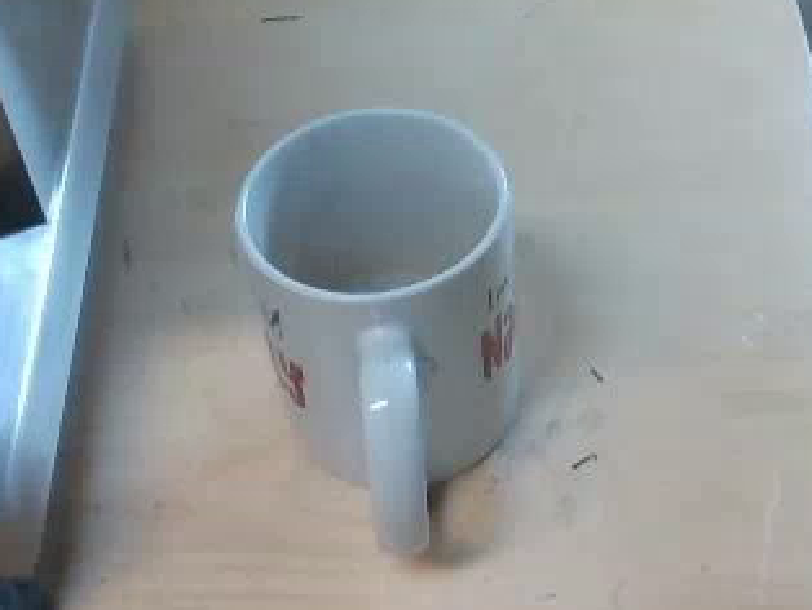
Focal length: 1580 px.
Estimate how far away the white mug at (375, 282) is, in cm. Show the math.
Actual span ≈ 13.8 cm
Endpoints: (370, 109), (383, 546)
Span in the image = √((383 − 370)² + (546 − 109)²) = 437 px
Distance = focal length × actual span / span in the image = 1580 × 13.8 / 437 = 49.9 cm
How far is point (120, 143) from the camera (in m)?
0.631
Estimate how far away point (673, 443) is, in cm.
52.0
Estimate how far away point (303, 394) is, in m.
0.489
